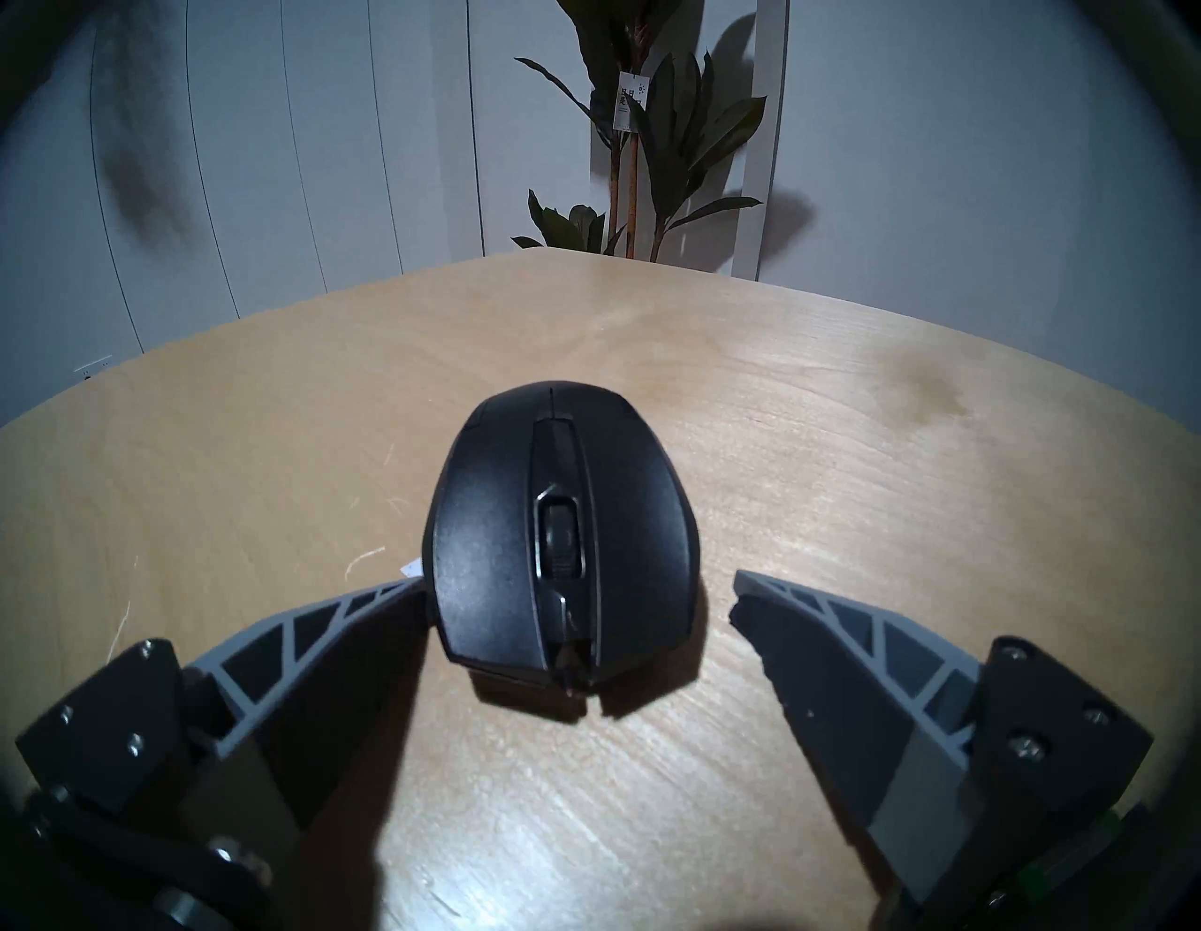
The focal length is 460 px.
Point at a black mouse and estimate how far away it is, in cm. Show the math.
Position in the image: (560, 547)
Edge pixels: (429, 514), (699, 556)
Size in pixels = sqrt((699 - 429)**2 + (556 - 514)**2) = 273 px
Real size ~ 6.2 cm
Distance = focal length * real size / size in pixels = 460 * 6.2 / 273 = 10.4 cm
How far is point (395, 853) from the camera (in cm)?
7.0
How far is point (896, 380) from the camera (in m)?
0.228
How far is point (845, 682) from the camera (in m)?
0.069
